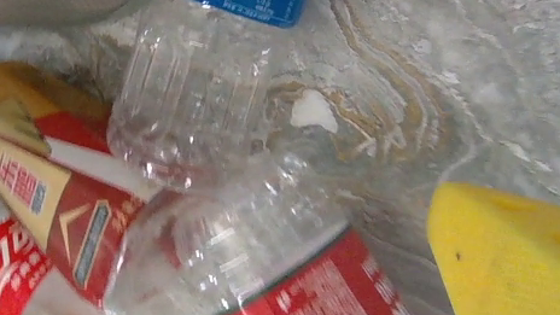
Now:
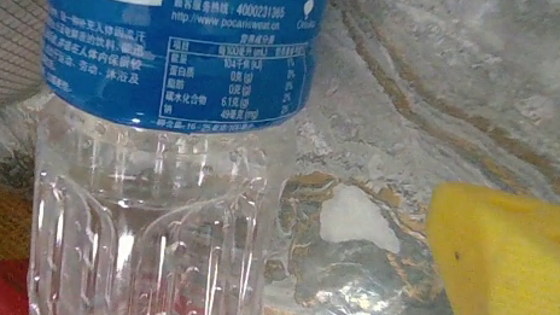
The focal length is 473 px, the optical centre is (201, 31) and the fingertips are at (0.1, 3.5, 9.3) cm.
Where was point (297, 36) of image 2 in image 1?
out of view
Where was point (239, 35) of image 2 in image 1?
out of view
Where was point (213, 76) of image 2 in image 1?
out of view
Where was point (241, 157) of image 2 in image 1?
[259, 38]
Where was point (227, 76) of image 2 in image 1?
out of view
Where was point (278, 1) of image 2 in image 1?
out of view
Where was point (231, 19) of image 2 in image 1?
out of view
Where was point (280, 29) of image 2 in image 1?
out of view
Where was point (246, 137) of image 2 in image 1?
[263, 27]
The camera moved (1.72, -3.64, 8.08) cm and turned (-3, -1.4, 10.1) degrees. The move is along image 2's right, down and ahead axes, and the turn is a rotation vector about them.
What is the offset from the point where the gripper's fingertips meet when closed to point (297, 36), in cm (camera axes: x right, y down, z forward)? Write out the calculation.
In image 1: out of view, so can't triangulate
Estimated depth ≈ 9.3 cm
Right of the camera = (x - centre x) · depth / focal length = (297 - 201) · 9.3 / 473 = 1.9 cm
Down from the camera = (y - centre y) · depth / focal length = (36 - 31) · 9.3 / 473 = 0.1 cm
Offset = (right, down, depth) - fingertips = (1.9, 0.1, 9.3) - (0.1, 3.5, 9.3) = (1.8, -3.4, 0.0) cm
Is that point where the fingertips would close? no
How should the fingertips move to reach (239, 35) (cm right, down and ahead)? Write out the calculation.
In image 1: out of view, so can't triangulate
Estimated depth ≈ 8.5 cm
Right of the camera = (x - centre x) · depth / focal length = (239 - 201) · 8.5 / 473 = 0.7 cm
Down from the camera = (y - centre y) · depth / focal length = (35 - 31) · 8.5 / 473 = 0.1 cm
Offset = (right, down, depth) - fingertips = (0.7, 0.1, 8.5) - (0.1, 3.5, 9.3) = (0.6, -3.4, -0.8) cm
Is that point where the fingertips would close? no
